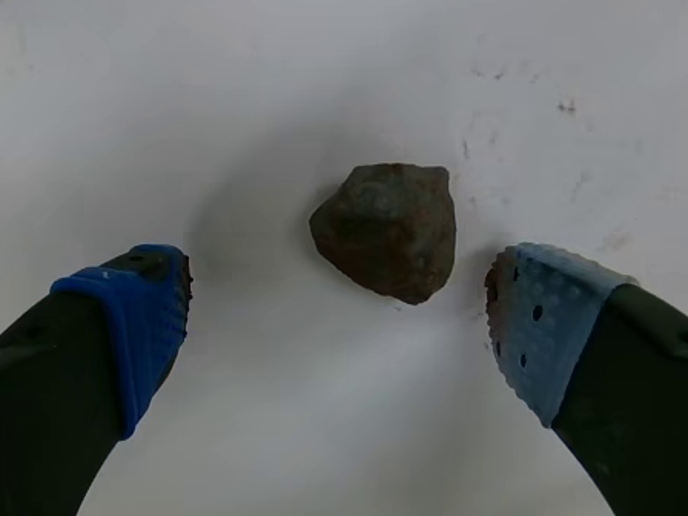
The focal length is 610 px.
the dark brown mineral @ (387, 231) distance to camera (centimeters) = 9.9
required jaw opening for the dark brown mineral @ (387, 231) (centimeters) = 2.6
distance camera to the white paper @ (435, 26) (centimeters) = 10.0
